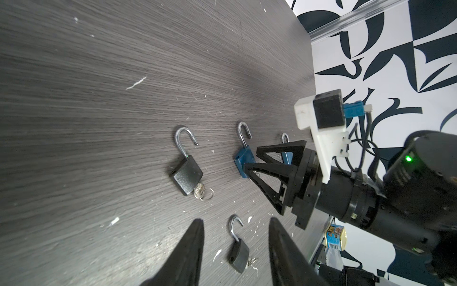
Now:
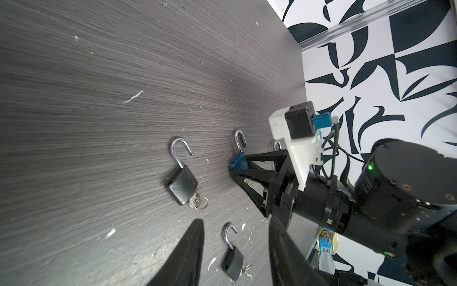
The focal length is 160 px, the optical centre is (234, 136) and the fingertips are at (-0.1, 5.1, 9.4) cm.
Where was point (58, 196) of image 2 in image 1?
[60, 182]
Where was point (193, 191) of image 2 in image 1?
[198, 181]
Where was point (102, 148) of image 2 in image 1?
[105, 135]
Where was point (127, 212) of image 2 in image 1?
[131, 200]
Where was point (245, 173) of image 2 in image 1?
[260, 167]
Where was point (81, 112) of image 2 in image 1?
[83, 97]
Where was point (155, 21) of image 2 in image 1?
[158, 4]
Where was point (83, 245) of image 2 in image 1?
[87, 232]
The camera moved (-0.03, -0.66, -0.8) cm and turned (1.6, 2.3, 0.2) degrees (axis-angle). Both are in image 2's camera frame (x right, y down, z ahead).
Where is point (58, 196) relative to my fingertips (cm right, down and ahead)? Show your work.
Same point in image 1: (60, 182)
Lens distortion: small
With the camera's turn undone = (60, 182) rotated by (-1.6, -2.3, -0.2) degrees = (44, 190)
Shift in x = 44 - 58 = -14 px
Pixels from centre = 44 - 234 = -190 px
Depth = (focal length * move right - pixels from centre * move ahead) / shift = (160 * (-0.03) - (-190) * (-0.8)) / (-14) = (-4.8 - 152) / (-14) = -156.8 / (-14) = 11.2 cm
Right of the camera: about -12.4 cm
Down from the camera: about 3.9 cm
From the fingertips = (right, down, depth) - fingertips = (-12.4, 3.9, 11.2) - (-0.1, 5.1, 9.4) = (-12.3, -1.2, 1.8) cm
Between the fingers? no
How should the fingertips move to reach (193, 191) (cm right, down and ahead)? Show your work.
Same point in image 1: (198, 181)
Lens distortion: small
With the camera's turn undone = (198, 181) rotated by (-1.6, -2.3, -0.2) degrees = (191, 186)
Shift in y = 186 - 191 = -5 px, too small to triangulate
Depth by eye: about 19.0 cm
Right of the camera: about -4.8 cm
Down from the camera: about 6.1 cm
From the fingertips = (right, down, depth) - fingertips = (-4.8, 6.1, 19.0) - (-0.1, 5.1, 9.4) = (-4.7, 1.0, 9.6) cm
Between the fingers? no
